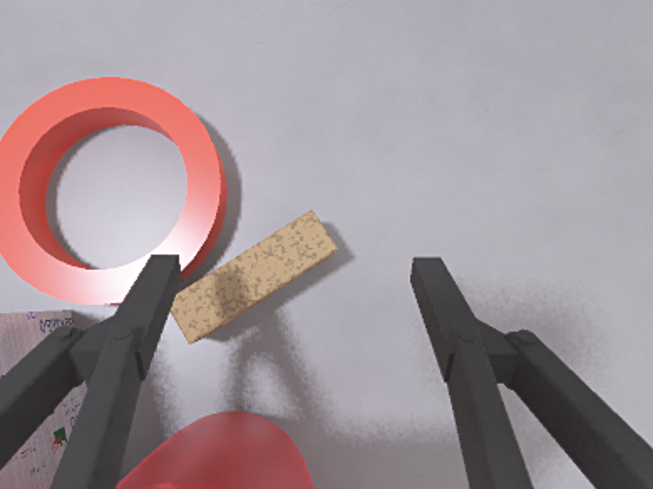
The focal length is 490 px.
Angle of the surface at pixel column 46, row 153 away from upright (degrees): 0
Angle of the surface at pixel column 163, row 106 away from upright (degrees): 90
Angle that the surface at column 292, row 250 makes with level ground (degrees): 0
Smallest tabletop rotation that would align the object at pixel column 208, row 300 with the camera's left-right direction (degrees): 33
